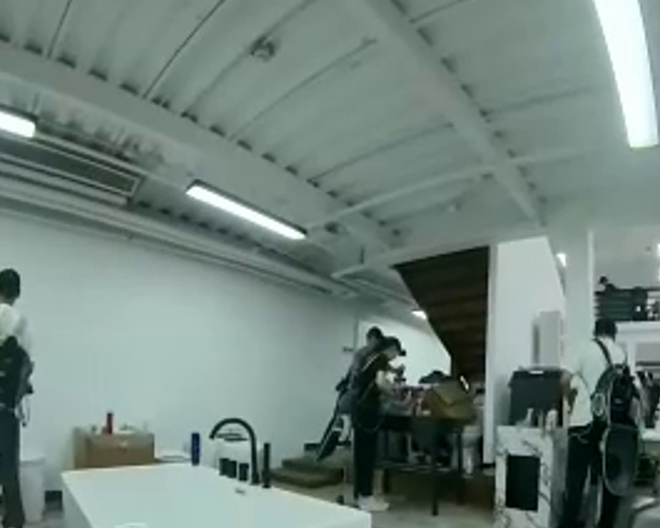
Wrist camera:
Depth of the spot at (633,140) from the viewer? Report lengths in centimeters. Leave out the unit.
195.4
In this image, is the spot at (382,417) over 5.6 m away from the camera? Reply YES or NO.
NO
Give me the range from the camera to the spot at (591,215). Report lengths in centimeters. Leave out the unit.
307.4
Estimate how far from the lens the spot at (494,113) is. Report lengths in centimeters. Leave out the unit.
266.1
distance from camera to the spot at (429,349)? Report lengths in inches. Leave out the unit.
268.2
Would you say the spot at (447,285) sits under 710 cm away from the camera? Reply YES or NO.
YES
